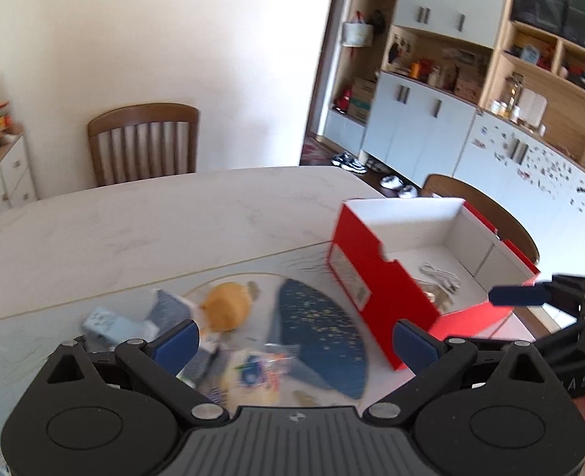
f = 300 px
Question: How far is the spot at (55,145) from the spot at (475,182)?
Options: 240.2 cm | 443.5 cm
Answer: 240.2 cm

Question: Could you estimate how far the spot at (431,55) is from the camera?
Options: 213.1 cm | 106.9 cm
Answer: 213.1 cm

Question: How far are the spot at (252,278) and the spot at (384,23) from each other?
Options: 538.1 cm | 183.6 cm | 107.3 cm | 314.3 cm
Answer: 314.3 cm

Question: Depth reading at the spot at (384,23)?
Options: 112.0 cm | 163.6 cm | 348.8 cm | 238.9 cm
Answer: 238.9 cm

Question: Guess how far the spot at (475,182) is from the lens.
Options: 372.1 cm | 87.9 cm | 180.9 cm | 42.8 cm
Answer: 180.9 cm

